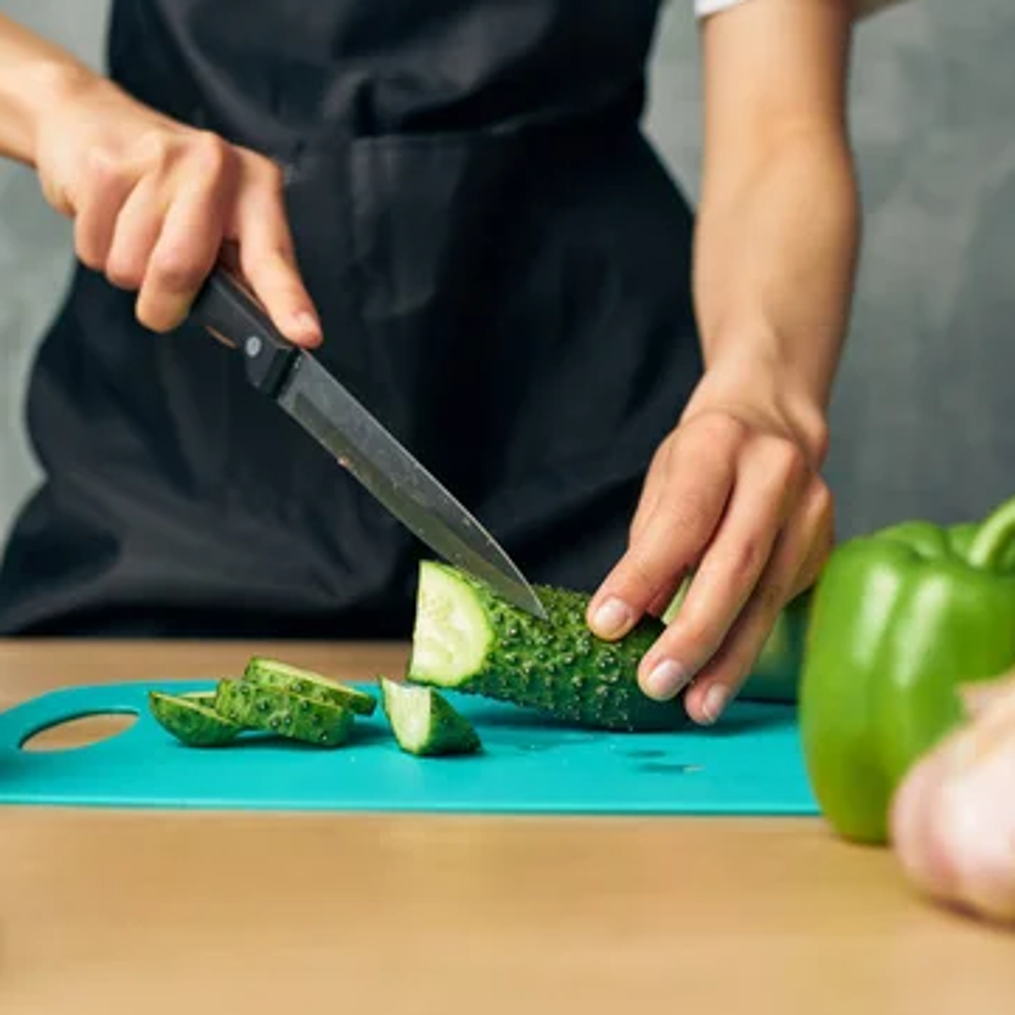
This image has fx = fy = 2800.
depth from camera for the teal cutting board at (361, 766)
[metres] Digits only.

0.964

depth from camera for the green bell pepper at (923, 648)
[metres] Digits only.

0.822

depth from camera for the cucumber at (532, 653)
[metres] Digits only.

1.043

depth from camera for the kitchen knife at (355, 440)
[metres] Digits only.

1.125

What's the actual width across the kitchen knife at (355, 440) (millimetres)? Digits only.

23

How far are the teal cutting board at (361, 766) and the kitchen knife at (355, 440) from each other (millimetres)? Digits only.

199

